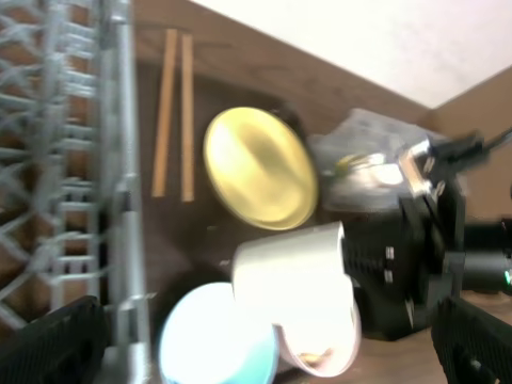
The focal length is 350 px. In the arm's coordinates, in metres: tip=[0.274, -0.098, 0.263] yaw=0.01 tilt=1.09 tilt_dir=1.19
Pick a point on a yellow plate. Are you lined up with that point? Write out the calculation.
Yellow plate: at (258, 164)
Spot straight below the gripper: (72, 355)
Offset right in the image ≈ 0.180 m
Offset up in the image ≈ 0.258 m
Image right, in the arm's axes = (cos(yaw), sin(yaw)) = (cos(0.01), sin(0.01)) = (1.000, 0.010)
Image up, in the arm's axes = (-sin(yaw), cos(yaw)) = (-0.010, 1.000)
Move = offset right * image right + offset up * image up = 0.180 * (1.000, 0.010) + 0.258 * (-0.010, 1.000) = (0.177, 0.260) m
Goal = tip + move = (0.274, -0.098) + (0.177, 0.260) = (0.451, 0.162) m
Distance to move = sqrt(0.177^2 + 0.260^2) = 0.315 m
Lined up (within 0.02 m)? 0.315 >= 0.02, so no
